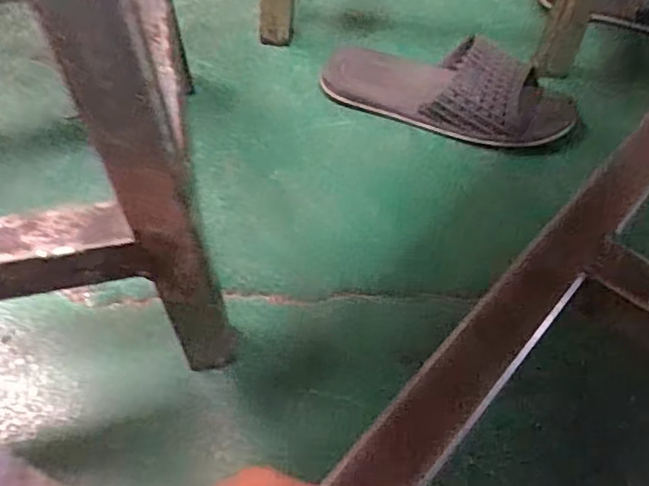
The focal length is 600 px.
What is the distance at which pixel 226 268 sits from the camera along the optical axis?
0.429 m

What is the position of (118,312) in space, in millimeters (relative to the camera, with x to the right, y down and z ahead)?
(-141, 48, 408)

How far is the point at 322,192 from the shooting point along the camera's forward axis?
0.491m

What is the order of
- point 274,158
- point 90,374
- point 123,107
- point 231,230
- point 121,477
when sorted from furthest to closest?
point 274,158
point 231,230
point 90,374
point 121,477
point 123,107

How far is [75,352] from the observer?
15.46 inches

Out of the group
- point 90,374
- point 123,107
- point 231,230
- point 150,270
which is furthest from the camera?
point 231,230

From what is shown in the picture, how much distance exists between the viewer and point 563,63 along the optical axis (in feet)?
1.900

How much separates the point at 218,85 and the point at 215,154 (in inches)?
3.82

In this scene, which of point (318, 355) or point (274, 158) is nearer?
point (318, 355)

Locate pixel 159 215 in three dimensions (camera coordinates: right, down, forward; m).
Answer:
(-0.075, -0.013, 0.272)

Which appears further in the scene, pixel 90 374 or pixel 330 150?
pixel 330 150

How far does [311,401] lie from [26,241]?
192 millimetres

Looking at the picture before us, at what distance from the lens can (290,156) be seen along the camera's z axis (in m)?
0.512

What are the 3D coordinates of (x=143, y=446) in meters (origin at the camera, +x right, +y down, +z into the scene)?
(-0.108, 0.122, 0.357)

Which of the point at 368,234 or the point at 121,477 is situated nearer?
the point at 121,477

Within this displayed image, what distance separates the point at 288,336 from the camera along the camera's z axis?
40.7 centimetres

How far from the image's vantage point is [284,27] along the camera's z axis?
0.595 meters

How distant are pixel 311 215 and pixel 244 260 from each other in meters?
0.069

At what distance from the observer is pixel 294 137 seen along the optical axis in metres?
0.526

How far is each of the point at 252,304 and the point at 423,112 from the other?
0.777 feet

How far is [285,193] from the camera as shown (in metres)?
0.487

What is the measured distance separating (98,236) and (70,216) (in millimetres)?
19

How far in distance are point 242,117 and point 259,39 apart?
110 mm
